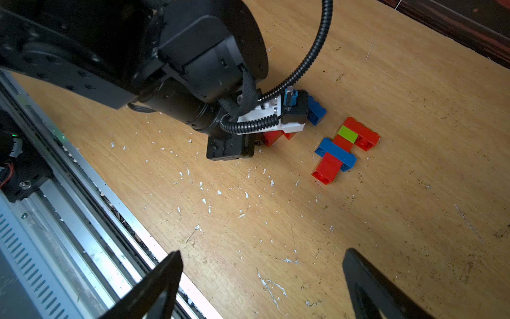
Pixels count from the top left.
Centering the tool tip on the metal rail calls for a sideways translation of 33.3 cm left.
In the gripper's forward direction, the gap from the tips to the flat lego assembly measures 21.1 cm.
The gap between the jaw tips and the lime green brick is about 28.0 cm.
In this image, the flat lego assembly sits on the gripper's right.
